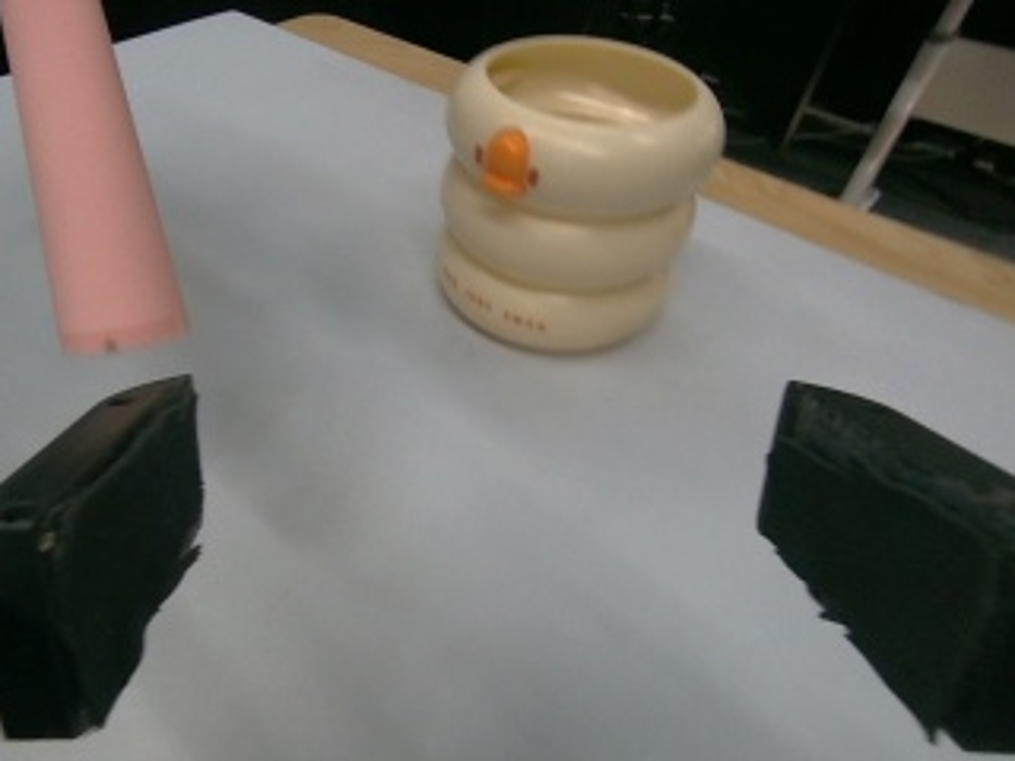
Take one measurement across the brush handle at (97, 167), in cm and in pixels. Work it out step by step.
True span ~ 2.6 cm
Opposite edges: (31, 181), (143, 158)
Apparent span = sqrt((143 - 31)**2 + (181 - 158)**2) = 114 px
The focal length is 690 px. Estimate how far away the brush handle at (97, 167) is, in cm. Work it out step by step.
Depth = focal length * true span / apparent span = 690 * 2.6 / 114 = 15.7 cm
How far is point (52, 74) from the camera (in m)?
0.165
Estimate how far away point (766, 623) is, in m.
0.212
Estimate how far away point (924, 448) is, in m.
0.073
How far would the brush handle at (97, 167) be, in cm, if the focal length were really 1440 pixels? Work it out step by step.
Depth = focal length * true span / apparent span = 1440 * 2.6 / 114 = 32.8 cm
